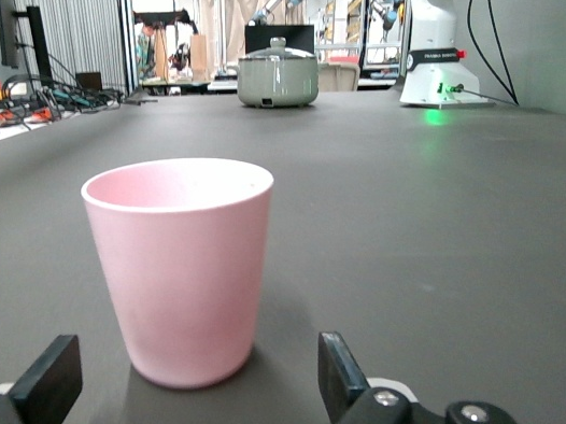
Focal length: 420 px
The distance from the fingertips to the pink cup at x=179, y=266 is 0.046 meters.
